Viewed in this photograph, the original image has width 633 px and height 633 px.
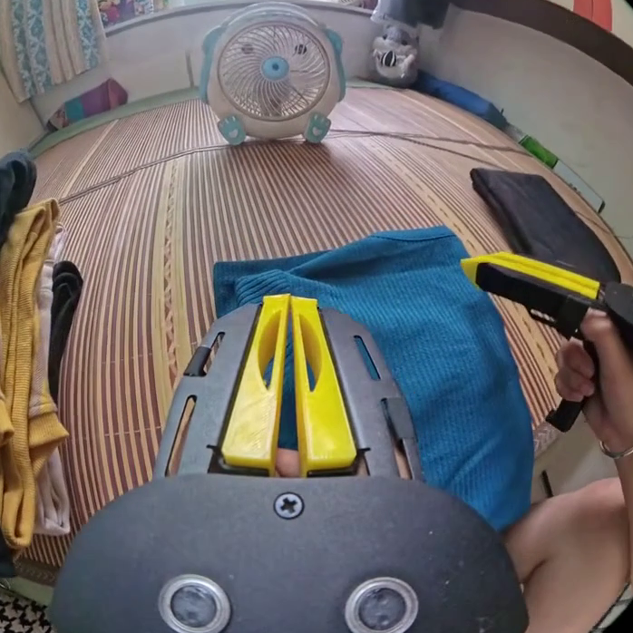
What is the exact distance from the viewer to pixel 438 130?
2.395ft

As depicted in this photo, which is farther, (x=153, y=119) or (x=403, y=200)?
(x=153, y=119)

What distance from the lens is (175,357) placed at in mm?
252

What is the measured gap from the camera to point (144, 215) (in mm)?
359

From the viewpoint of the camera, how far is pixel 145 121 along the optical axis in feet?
2.233

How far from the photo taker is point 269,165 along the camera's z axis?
46.5cm

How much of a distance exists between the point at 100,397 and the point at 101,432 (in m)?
0.039

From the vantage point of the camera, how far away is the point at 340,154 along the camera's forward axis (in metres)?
0.517

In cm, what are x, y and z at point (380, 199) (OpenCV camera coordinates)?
(12.0, -21.3, 43.4)

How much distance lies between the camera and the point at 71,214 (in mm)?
372

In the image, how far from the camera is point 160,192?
39.6cm

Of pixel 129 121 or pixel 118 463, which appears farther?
pixel 129 121

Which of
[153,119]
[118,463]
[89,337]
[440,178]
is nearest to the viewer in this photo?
[118,463]

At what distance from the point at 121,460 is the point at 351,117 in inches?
39.52

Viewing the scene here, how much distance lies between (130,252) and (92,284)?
0.250 feet

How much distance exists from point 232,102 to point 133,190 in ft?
0.955

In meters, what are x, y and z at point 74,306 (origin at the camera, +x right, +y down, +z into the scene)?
(-0.337, -0.013, 0.257)

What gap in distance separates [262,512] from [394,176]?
1.903 ft

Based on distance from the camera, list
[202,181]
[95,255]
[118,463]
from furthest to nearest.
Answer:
[202,181]
[95,255]
[118,463]

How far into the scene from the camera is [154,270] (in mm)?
302

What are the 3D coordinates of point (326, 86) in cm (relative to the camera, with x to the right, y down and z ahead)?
(3.7, -52.7, 44.7)

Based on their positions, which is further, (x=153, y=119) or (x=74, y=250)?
(x=153, y=119)

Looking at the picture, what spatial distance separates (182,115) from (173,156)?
42.9 centimetres
